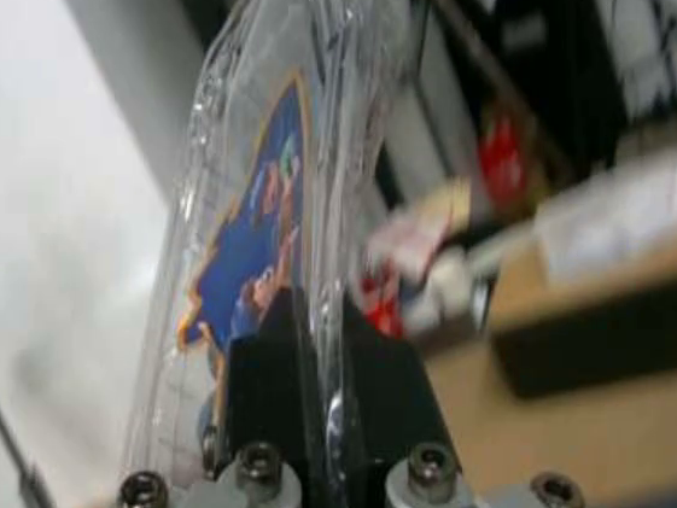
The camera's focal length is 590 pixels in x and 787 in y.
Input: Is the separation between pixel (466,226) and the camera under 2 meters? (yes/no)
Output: yes
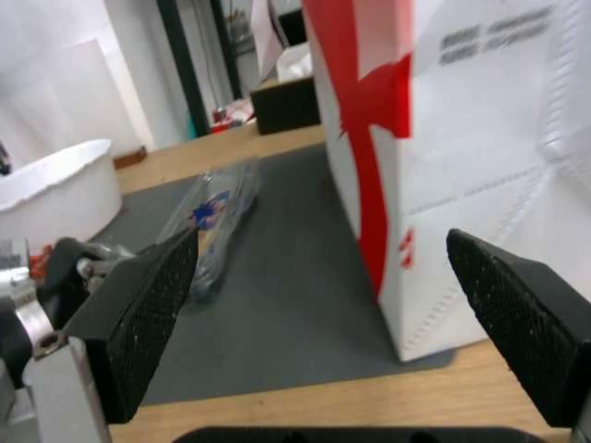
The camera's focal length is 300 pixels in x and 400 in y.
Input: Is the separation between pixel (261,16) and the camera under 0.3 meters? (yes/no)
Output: yes
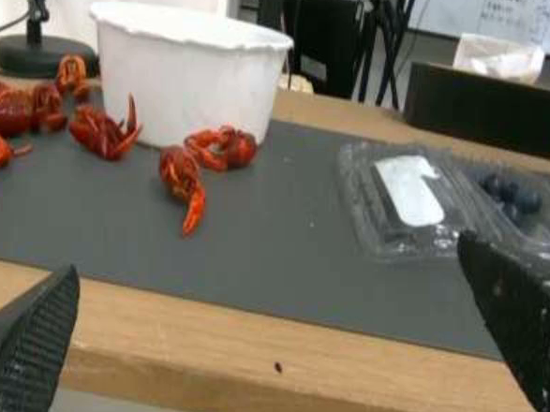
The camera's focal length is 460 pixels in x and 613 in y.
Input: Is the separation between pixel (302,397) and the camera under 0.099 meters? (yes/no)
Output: no
